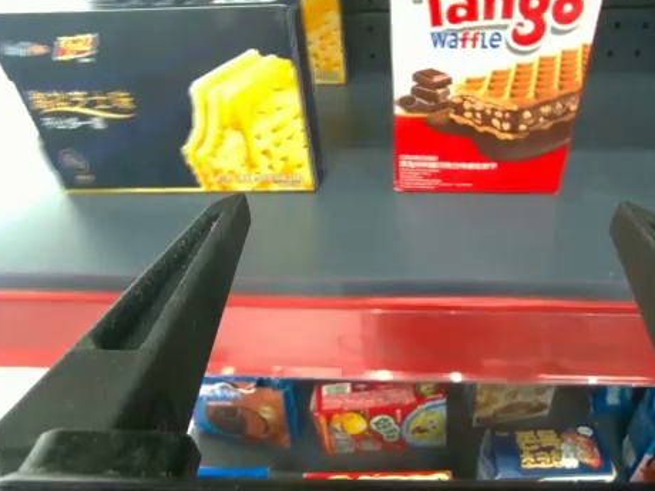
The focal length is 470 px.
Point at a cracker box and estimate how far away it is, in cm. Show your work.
Pixel: (493, 36)
Endpoints: (393, 86), (581, 86)
Apparent span = 581 - 393 = 188 px
Physical span ≈ 9.5 cm
Depth = focal length × physical span / apparent span = 470 × 9.5 / 188 = 23.8 cm
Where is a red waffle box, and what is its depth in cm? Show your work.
Pixel: (375, 417)
Endpoints: (315, 417), (444, 417)
Apparent span = 444 - 315 = 129 px
Physical span ≈ 15.2 cm
Depth = focal length × physical span / apparent span = 470 × 15.2 / 129 = 55.4 cm
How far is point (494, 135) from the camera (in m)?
0.25
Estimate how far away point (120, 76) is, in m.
0.24
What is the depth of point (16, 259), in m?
0.24
